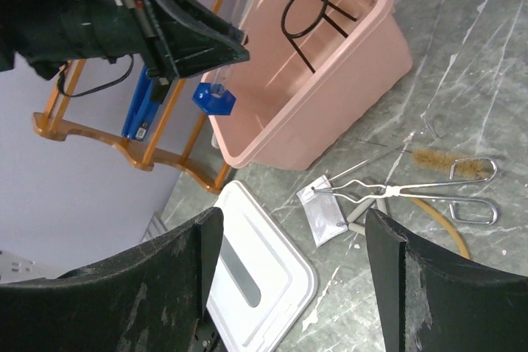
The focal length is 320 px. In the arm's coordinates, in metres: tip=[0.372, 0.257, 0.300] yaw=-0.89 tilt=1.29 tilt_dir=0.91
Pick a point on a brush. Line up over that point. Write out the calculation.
Brush: at (437, 158)
Going straight down, the gripper lands at: (455, 258)
Gap right in the image: about -0.001 m
Gap up in the image: about 0.122 m
Image right, in the arm's axes = (cos(yaw), sin(yaw)) = (cos(-0.89), sin(-0.89)) = (0.629, -0.777)
Image up, in the arm's axes = (-sin(yaw), cos(yaw)) = (0.777, 0.629)
Move = gap right * image right + gap up * image up = -0.001 * (0.629, -0.777) + 0.122 * (0.777, 0.629) = (0.094, 0.078) m
Goal = tip + move = (0.372, 0.257) + (0.094, 0.078) = (0.466, 0.335) m
Distance to move = sqrt(0.094^2 + 0.078^2) = 0.122 m
Lined up already (within 0.02 m)? 0.122 >= 0.02, so no
